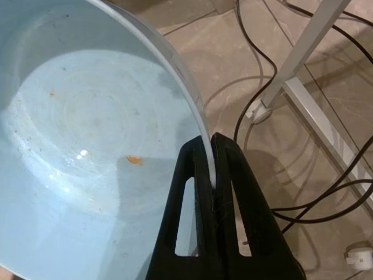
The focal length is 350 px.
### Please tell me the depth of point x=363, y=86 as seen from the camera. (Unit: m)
Depth: 0.729 metres.

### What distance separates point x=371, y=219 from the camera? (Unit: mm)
Estimated at 665 millimetres.

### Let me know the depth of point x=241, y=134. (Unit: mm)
707 millimetres.

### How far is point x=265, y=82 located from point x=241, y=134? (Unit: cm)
That's roughly 12.3 centimetres.

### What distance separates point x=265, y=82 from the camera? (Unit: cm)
The depth is 73.3 centimetres.

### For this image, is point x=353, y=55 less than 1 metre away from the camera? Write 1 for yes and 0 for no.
1

